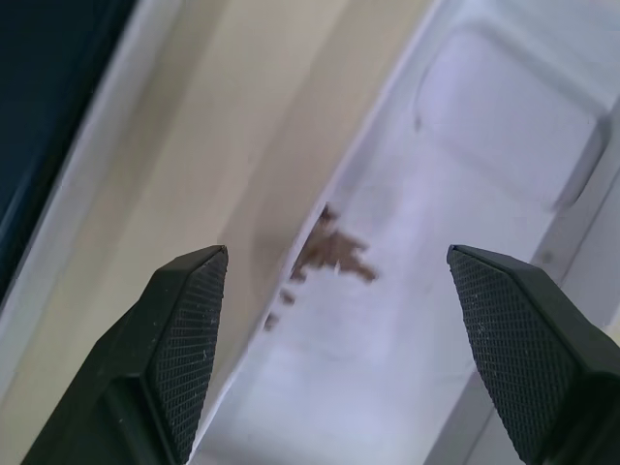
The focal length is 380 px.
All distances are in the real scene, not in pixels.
Query: Give me the direct distance from the spot at pixel (366, 245) to the spot at pixel (216, 191). Tell me briefly.
Result: Around 6.2 cm.
Query: Could you work out the distance between the spot at pixel (480, 41) and the spot at pixel (283, 23)? Tell me briefly.
Result: Roughly 7.9 cm.
Query: What's the camera's distance to the spot at pixel (480, 41)? Tell me briefly.
Result: 15.1 cm.
Query: So how far away from us is the spot at pixel (283, 23) in this picture? Tell me briefly.
Result: It's roughly 14.4 cm from the lens.
